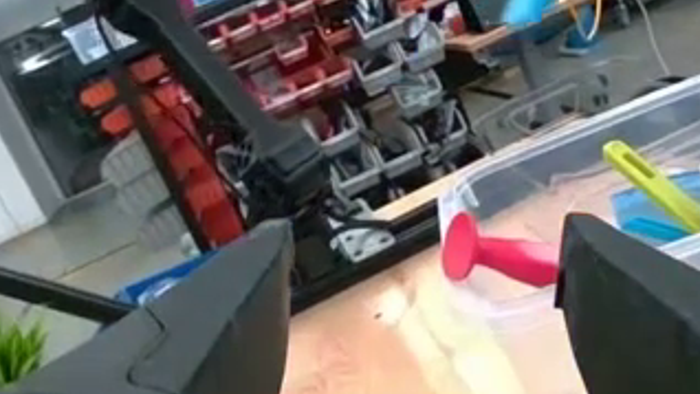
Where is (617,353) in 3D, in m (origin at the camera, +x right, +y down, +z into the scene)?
(0.032, 0.019, 0.088)

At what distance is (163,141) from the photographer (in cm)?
264.9

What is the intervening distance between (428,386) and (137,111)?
7.589 ft

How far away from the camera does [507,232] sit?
43.2 cm

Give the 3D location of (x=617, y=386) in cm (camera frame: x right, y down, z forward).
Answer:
(3.2, 2.3, 8.9)

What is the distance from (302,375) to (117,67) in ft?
7.293

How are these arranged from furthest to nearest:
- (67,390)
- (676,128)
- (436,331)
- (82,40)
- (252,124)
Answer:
1. (82,40)
2. (252,124)
3. (436,331)
4. (676,128)
5. (67,390)

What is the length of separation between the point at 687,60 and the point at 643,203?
3.384 metres

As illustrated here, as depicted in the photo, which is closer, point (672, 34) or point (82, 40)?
point (82, 40)

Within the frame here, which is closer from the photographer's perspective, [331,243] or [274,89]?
[331,243]

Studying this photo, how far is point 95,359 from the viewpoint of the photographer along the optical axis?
0.065 m

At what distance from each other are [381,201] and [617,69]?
2.020 meters

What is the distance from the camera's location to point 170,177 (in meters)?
2.701

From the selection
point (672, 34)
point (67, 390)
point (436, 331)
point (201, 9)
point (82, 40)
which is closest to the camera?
point (67, 390)

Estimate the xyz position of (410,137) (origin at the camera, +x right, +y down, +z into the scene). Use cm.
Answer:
(20.2, -20.3, 238.7)

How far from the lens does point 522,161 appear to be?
1.428 ft

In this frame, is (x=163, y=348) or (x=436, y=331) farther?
(x=436, y=331)

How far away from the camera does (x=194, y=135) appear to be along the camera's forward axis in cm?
256.9

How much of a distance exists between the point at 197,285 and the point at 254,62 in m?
2.318

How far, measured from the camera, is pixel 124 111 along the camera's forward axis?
2683mm

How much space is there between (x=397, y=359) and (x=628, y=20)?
413.2cm

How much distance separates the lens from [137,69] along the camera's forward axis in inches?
101.08

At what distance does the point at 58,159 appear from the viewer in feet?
15.997
